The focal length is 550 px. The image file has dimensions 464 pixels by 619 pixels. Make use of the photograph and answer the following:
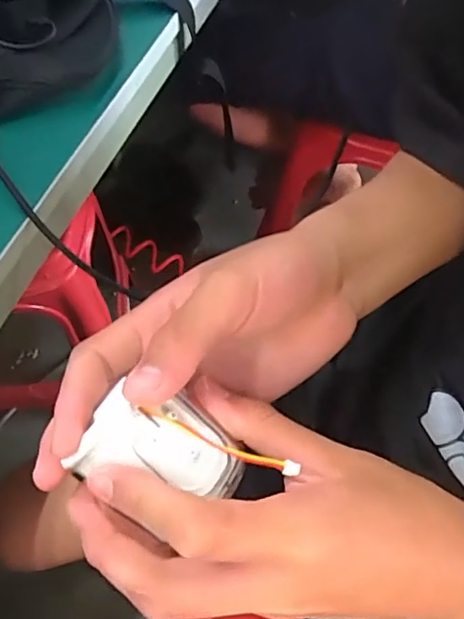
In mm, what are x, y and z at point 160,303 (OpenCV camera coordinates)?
(-33, -3, 249)

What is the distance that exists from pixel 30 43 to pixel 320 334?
38.5 centimetres

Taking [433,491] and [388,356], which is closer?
[433,491]

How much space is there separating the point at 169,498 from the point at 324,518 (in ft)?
0.188

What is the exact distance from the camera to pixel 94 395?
8.76 inches

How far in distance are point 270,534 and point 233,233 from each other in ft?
4.167

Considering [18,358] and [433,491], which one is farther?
[18,358]

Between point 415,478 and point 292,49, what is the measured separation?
29.17 inches

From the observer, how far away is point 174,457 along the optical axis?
21.8cm

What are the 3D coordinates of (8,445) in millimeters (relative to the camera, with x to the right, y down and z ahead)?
(-414, 251, 975)

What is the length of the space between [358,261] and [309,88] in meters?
0.684

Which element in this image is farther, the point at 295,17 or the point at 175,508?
the point at 295,17

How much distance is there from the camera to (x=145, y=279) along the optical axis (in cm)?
126.7

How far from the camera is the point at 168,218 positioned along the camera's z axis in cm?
132.2

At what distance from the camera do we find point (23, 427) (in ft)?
3.282

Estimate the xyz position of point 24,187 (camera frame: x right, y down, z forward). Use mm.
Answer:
(-182, -107, 461)

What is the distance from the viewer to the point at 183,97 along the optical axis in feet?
3.389

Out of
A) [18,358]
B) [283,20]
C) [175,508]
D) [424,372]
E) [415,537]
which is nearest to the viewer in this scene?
[175,508]

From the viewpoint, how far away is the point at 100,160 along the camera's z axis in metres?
0.472

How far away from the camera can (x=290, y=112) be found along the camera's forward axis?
35.54 inches

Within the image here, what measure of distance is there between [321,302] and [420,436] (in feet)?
0.644

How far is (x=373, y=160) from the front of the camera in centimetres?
91.3

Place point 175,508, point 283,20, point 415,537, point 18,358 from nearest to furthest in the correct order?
point 175,508 < point 415,537 < point 283,20 < point 18,358
